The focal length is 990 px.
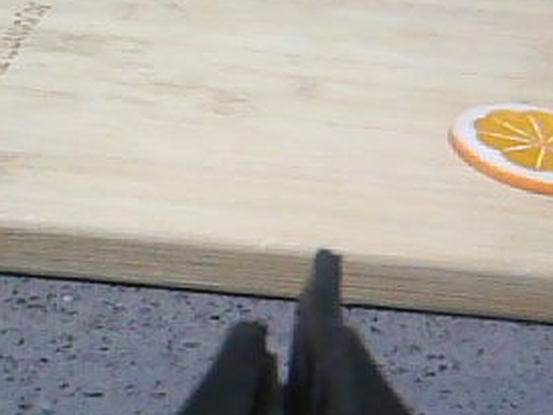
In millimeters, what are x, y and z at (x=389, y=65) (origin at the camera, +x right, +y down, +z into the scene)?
(42, -52, 362)

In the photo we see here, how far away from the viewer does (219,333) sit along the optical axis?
0.795 ft

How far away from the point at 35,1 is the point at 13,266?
16.4 centimetres

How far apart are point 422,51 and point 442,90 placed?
3.7 centimetres

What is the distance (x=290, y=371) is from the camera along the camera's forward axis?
0.430 feet

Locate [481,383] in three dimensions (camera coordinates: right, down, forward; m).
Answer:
(0.048, 0.041, 0.234)

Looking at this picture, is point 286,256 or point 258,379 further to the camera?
point 286,256

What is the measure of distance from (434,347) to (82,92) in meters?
0.143

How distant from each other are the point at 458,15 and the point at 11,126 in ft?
0.690

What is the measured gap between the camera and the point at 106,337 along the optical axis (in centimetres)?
23.8

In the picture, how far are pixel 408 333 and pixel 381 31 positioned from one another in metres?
0.177

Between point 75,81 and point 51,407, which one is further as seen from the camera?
point 75,81

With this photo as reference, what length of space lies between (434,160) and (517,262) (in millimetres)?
54

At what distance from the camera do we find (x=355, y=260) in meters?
0.251

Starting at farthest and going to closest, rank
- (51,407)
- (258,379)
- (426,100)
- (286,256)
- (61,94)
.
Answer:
1. (426,100)
2. (61,94)
3. (286,256)
4. (51,407)
5. (258,379)

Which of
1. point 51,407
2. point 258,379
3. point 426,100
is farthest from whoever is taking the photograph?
point 426,100

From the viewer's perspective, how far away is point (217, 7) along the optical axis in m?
0.398

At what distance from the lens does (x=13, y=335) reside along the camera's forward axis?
0.236 metres

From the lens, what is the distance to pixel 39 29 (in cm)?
35.9

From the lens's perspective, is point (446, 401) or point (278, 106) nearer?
point (446, 401)

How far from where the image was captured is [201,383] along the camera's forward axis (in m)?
0.107

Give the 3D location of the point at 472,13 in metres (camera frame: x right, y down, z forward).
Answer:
(0.085, -0.084, 0.425)

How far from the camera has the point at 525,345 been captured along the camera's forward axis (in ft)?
0.816
